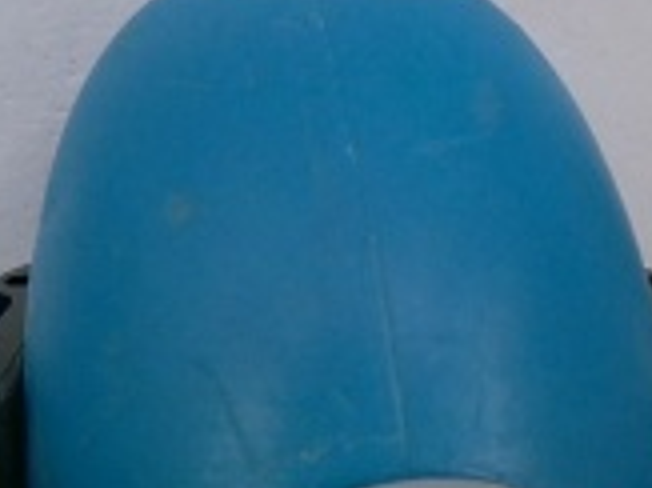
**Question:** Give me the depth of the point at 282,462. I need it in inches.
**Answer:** 2.7

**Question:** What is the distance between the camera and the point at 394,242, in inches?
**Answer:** 3.1

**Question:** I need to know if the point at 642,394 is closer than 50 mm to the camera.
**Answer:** No

